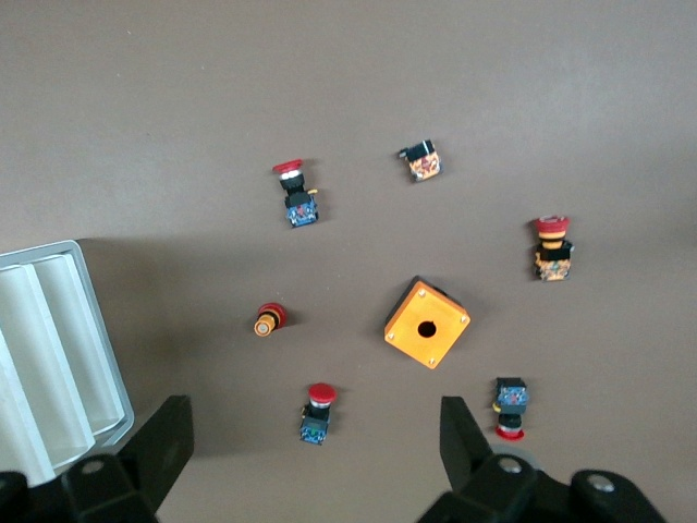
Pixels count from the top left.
Query: From the camera, how far is the red-capped push button @ (317, 412)?
Result: About 0.570m from the camera.
Query: How much distance separates the camera from the surface at (224, 137)?
Result: The depth is 0.520m.
Query: From where the camera is, is the surface at (157, 378) the more distant one compared to the surface at (239, 57)? Write 1 for yes and 0 for no.
Result: 1
Query: Estimate depth: the surface at (367, 51).
Result: It's roughly 0.485m from the lens.
Query: How far into the scene is the surface at (505, 146), counting from the camera?
Result: Looks like 0.498m.
Query: Estimate the distance from the camera to the surface at (417, 167).
Result: Looks like 0.485m.
Query: what is distance between the surface at (292, 206) and the red-capped push button @ (317, 412)
Result: roughly 0.278m
Query: For this image, determine the depth of the surface at (292, 206).
Result: Approximately 0.505m.
